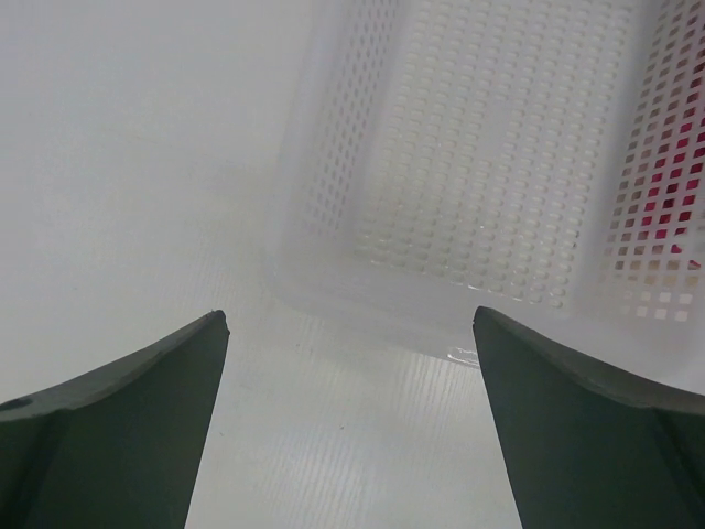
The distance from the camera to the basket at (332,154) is 0.305 meters.
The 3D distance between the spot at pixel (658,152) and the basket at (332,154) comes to 0.233 meters.
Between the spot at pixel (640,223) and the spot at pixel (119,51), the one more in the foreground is the spot at pixel (640,223).
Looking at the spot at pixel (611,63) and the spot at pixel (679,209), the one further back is the spot at pixel (611,63).
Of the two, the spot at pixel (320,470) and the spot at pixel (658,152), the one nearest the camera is the spot at pixel (658,152).
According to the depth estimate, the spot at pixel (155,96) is 0.391 meters from the camera.
